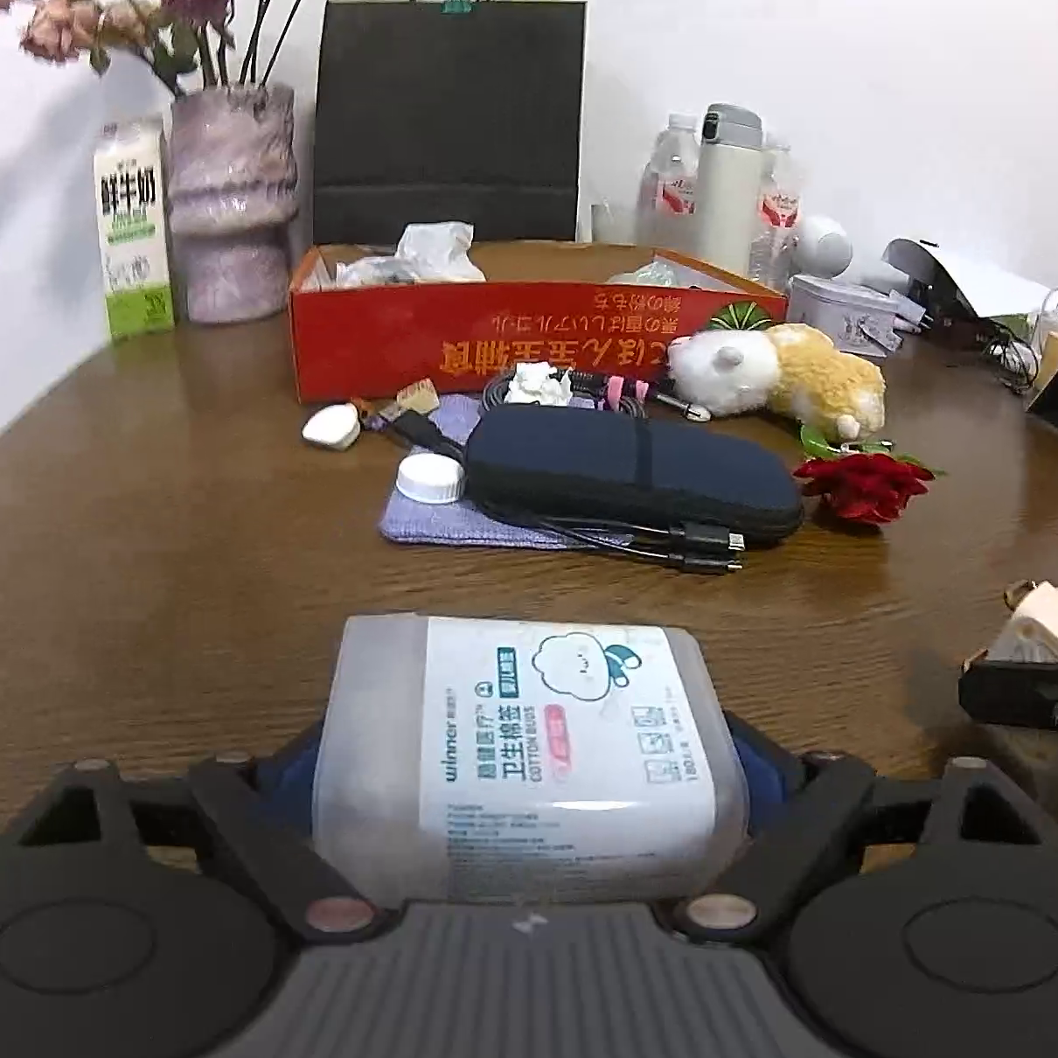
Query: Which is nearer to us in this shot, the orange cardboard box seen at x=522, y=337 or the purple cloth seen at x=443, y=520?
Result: purple cloth
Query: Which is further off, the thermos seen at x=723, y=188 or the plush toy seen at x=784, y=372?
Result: thermos
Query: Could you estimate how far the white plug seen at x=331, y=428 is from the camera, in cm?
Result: 31.3
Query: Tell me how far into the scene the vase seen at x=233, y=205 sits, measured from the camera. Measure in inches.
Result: 19.0
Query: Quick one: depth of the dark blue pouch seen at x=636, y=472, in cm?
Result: 24.6
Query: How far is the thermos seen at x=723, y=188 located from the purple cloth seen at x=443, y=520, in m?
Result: 0.503
